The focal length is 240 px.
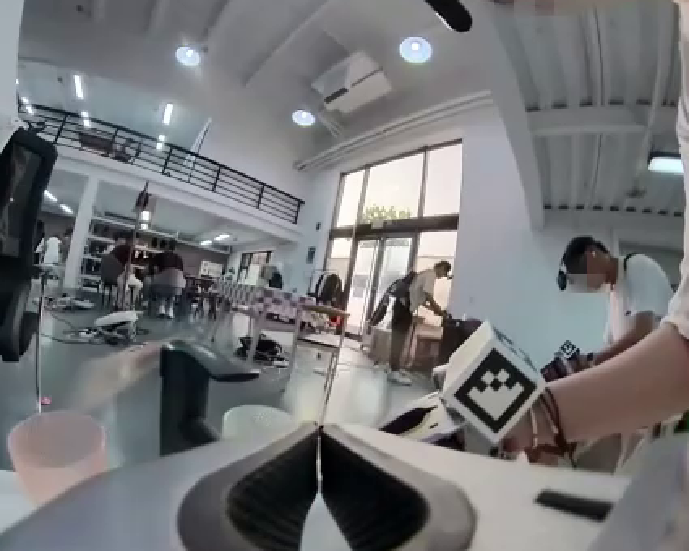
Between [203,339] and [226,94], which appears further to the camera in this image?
[226,94]

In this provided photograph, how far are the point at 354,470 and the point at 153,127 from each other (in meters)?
6.721

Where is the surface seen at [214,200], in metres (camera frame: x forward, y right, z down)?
(4.901, -2.815, -1.725)

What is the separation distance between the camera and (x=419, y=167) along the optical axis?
4781 mm

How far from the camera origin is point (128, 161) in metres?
3.791

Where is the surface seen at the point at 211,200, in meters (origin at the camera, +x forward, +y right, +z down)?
(4.868, -2.878, -1.723)

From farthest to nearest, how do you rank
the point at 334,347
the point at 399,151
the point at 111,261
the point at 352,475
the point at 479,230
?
the point at 399,151 → the point at 479,230 → the point at 111,261 → the point at 334,347 → the point at 352,475

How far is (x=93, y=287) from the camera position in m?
3.268

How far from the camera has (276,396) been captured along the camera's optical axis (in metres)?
1.526

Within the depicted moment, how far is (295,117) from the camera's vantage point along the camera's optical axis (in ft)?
15.982

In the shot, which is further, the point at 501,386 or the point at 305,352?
the point at 305,352

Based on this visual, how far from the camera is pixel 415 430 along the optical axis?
0.672 feet

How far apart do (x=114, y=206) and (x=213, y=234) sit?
2534mm

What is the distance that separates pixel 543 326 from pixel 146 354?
176.20 inches

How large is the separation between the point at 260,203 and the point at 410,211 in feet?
11.502

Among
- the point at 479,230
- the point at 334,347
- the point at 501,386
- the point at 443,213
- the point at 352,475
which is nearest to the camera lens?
the point at 352,475

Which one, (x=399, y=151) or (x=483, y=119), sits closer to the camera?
(x=483, y=119)

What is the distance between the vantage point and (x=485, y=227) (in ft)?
11.659

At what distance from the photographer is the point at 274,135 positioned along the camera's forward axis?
5715mm

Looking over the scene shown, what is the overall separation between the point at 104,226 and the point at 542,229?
296.96 inches

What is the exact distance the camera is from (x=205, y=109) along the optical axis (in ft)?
14.861

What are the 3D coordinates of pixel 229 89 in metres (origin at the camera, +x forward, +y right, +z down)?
(4.681, -2.543, -4.412)

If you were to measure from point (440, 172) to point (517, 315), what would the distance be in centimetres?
291.9
